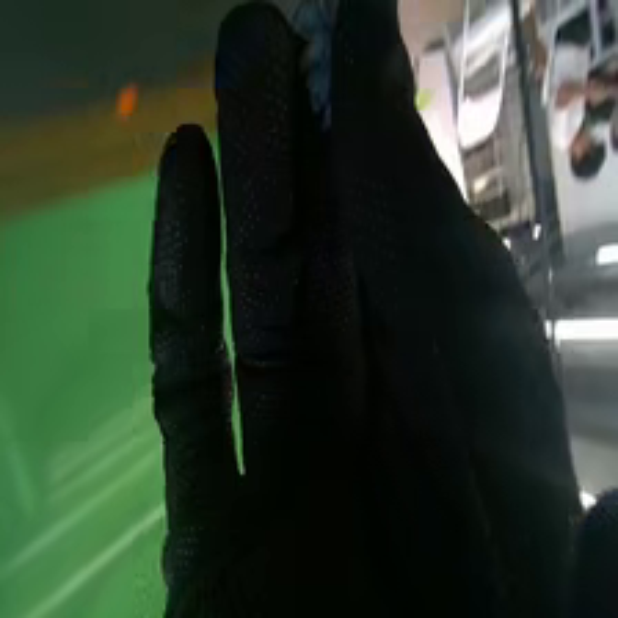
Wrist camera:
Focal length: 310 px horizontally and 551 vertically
In camera coordinates, the spot at (31, 166) has a depth of 0.250 meters.
The distance between the lens and the spot at (191, 95) is 0.268 meters.
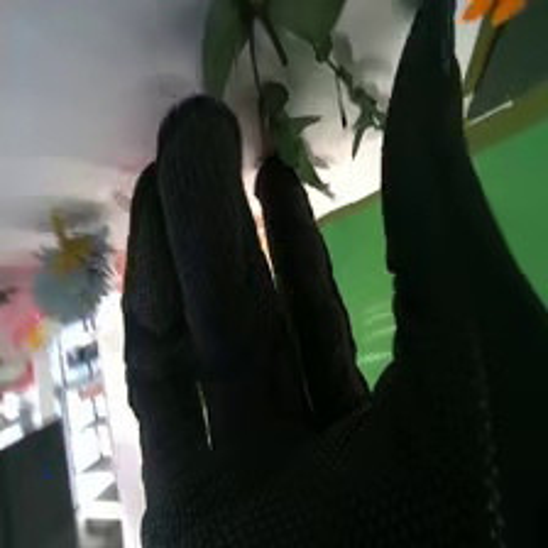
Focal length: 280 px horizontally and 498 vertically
In camera coordinates, the spot at (18, 524) has a depth of 0.580 meters.
The distance between the lens and the spot at (475, 37) is 0.125 meters.
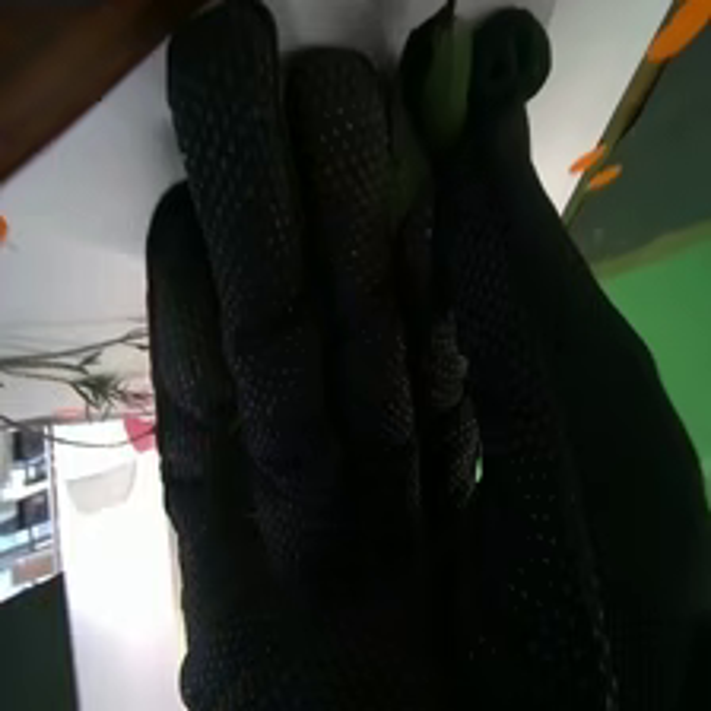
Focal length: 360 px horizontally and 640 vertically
In camera coordinates, the spot at (23, 645) has a depth of 0.618 meters.
The distance between the lens and the spot at (36, 598) is 0.645 meters.
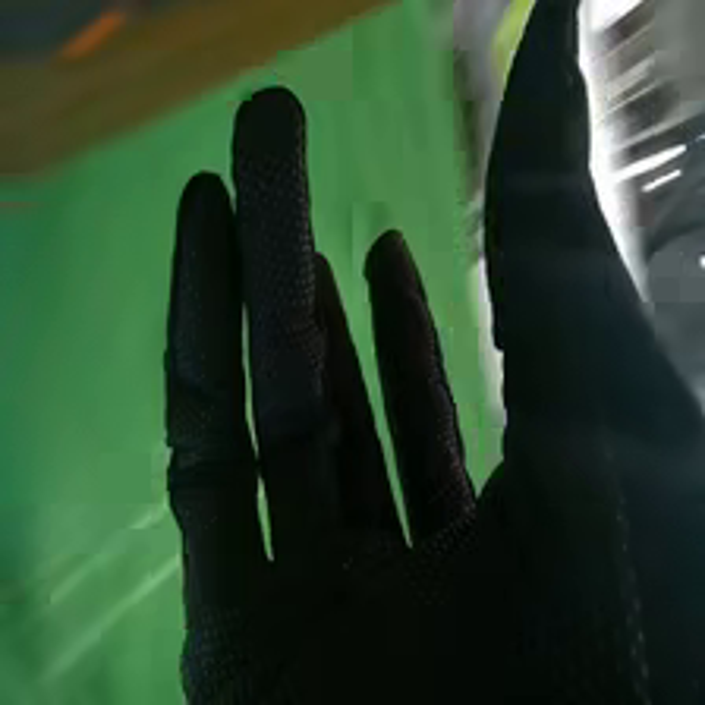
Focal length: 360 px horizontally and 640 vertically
In camera coordinates, the spot at (143, 102) has a depth of 0.356 meters.
The distance between the lens and the spot at (196, 48) is 0.335 meters.
